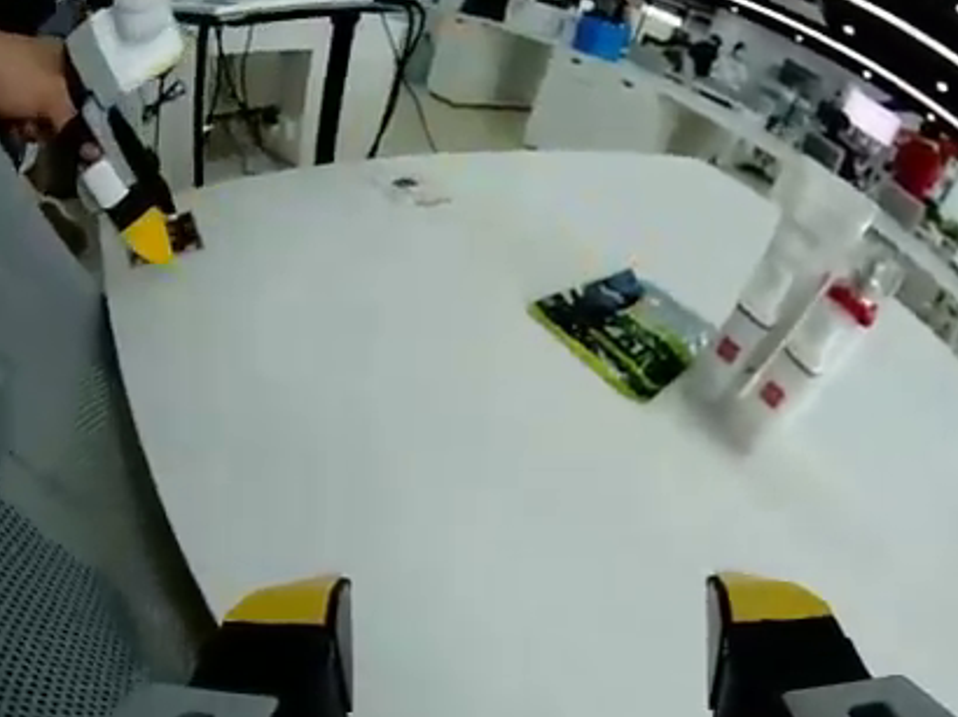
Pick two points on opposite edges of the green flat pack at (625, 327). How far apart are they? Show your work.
Physical span: about 11.3 cm
Edge pixels: (576, 288), (680, 371)
Span in pixels = sqrt((680 - 576)^2 + (371 - 288)^2) = 133 px
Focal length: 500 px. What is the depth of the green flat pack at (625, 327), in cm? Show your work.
Depth = focal length * physical span / span in pixels = 500 * 11.3 / 133 = 42.5 cm
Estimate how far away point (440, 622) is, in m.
0.190
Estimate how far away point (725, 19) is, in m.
4.205
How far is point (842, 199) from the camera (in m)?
0.260
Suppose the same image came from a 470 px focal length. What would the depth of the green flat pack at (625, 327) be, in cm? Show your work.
Depth = focal length * physical span / span in pixels = 470 * 11.3 / 133 = 39.9 cm
